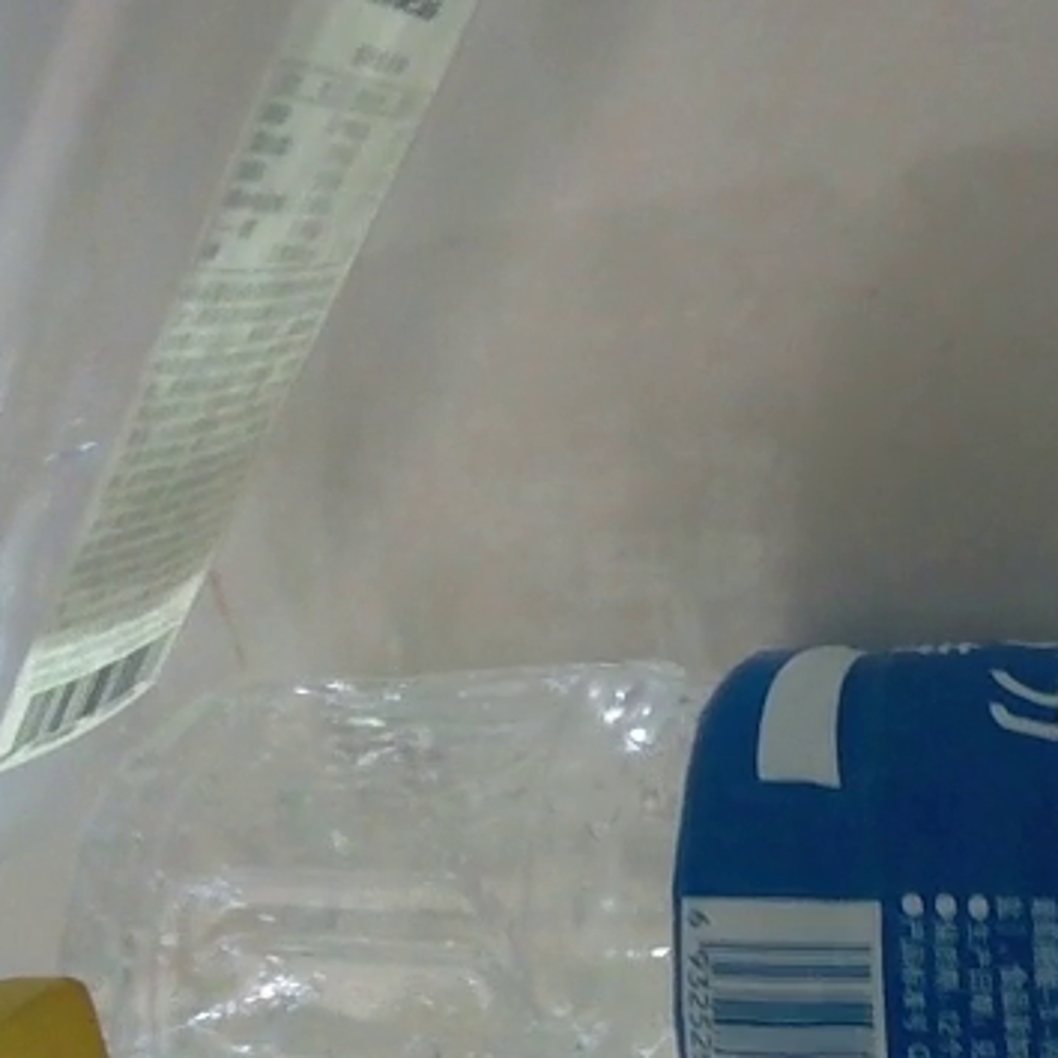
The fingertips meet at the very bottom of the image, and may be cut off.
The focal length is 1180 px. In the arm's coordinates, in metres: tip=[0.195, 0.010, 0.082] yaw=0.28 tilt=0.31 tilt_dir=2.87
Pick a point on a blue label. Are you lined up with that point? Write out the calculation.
Blue label: at (913, 981)
Going straight down, the gripper lands at: (705, 990)
Gap right in the picture ≈ 0.018 m
Gap up in the picture ≈ 0.004 m
Picture right, in the arm's axes = (cos(yaw), sin(yaw)) = (cos(0.28), sin(0.28)) = (0.961, 0.276)
Picture up, in the arm's axes = (-sin(yaw), cos(yaw)) = (-0.276, 0.961)
Move = gap right × picture right + gap up × picture up = 0.018 × (0.961, 0.276) + 0.004 × (-0.276, 0.961) = (0.016, 0.009) m
Target = tip + move = (0.195, 0.010) + (0.016, 0.009) = (0.211, 0.019) m
Length of the move = √(0.016² + 0.009²) = 0.018 m
Lined up (within 0.02 m)? 0.018 < 0.02, so yes
